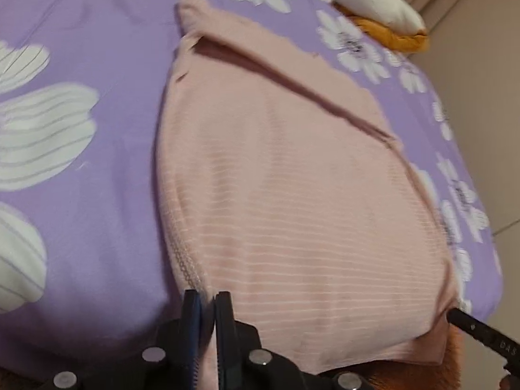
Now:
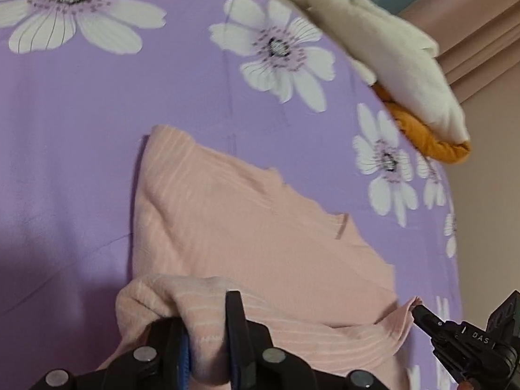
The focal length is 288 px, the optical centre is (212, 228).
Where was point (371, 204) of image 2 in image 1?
[342, 63]
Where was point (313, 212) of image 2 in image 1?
[287, 43]
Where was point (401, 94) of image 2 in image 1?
[356, 5]
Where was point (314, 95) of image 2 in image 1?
[279, 4]
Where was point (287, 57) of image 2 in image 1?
out of view
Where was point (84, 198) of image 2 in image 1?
[154, 12]
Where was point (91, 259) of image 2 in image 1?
[162, 25]
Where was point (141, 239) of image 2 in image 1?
[186, 19]
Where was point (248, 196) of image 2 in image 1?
[240, 26]
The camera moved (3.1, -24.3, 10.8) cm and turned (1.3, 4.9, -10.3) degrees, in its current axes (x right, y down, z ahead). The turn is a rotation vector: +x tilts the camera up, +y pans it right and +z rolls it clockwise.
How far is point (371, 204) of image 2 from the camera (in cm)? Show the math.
In image 1: (342, 63)
Lens distortion: too large to triangulate
Depth ≈ 40.6 cm
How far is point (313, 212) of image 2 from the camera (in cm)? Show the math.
In image 1: (287, 43)
Lens distortion: too large to triangulate
Depth ≈ 28.4 cm
